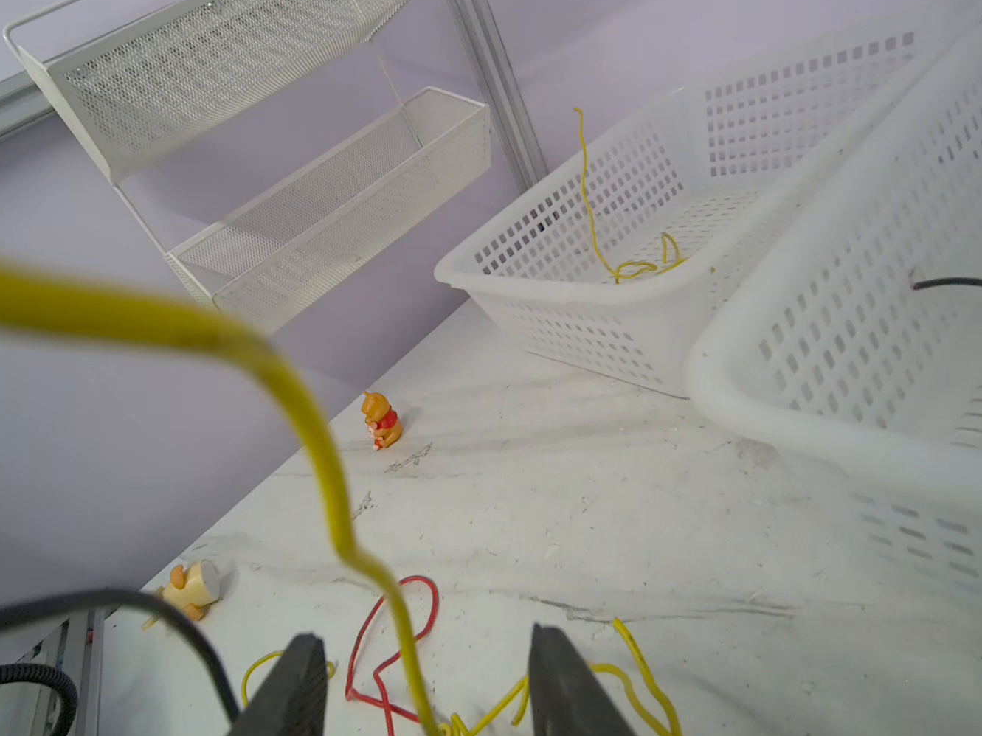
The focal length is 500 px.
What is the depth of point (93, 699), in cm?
39.2
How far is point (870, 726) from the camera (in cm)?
16.7
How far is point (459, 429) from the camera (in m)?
0.431
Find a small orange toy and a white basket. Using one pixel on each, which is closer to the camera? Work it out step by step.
Small orange toy: at (383, 423), depth: about 45.7 cm
White basket: at (884, 380), depth: about 22.6 cm
Comparison: 22.6 < 45.7
Closer: white basket
